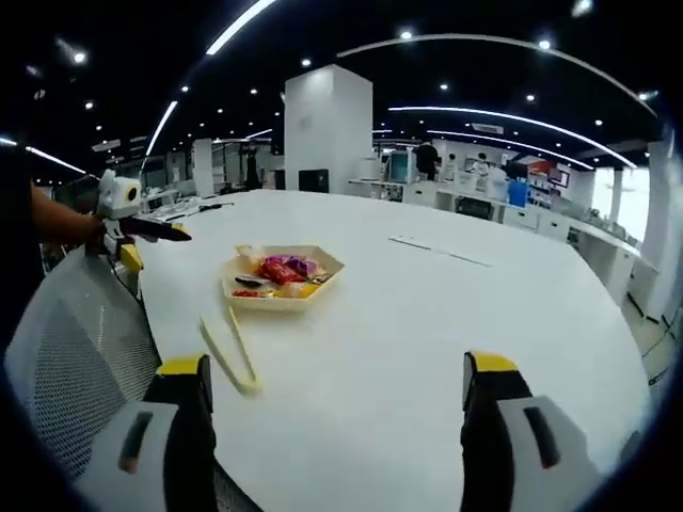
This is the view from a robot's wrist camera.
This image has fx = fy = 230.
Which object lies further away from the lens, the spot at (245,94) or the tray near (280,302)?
That's the spot at (245,94).

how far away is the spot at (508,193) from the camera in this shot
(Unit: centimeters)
Estimated at 181.9 cm.

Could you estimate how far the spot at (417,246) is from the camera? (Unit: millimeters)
That's 557 mm.

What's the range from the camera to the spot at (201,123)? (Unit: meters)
Its depth is about 4.076 m.

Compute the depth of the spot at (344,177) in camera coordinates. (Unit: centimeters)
312.1 cm from the camera.

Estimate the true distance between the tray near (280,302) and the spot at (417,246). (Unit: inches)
I'd say 15.8 in.

